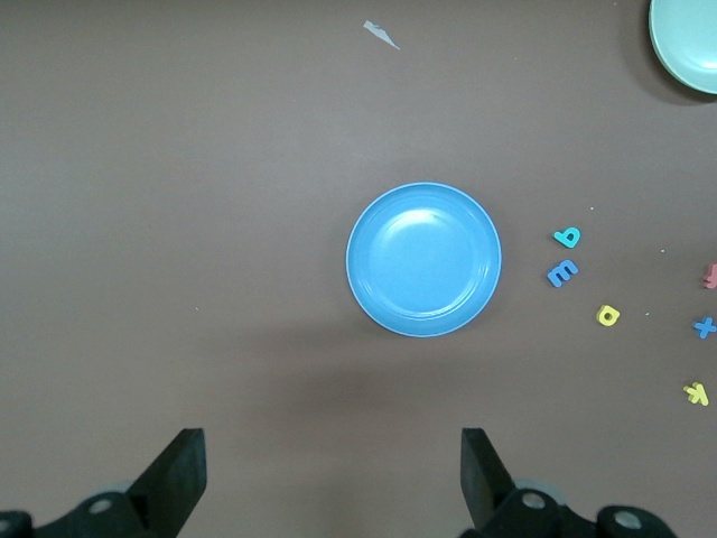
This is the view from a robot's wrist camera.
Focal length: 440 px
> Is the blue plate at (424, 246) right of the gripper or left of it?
Right.
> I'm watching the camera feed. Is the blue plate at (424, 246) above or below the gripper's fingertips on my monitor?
Above.
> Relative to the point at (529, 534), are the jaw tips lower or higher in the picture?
Higher.
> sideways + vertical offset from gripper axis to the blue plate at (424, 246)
9.0 cm to the right / 6.3 cm up.
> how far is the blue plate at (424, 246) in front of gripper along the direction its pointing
41.0 cm.
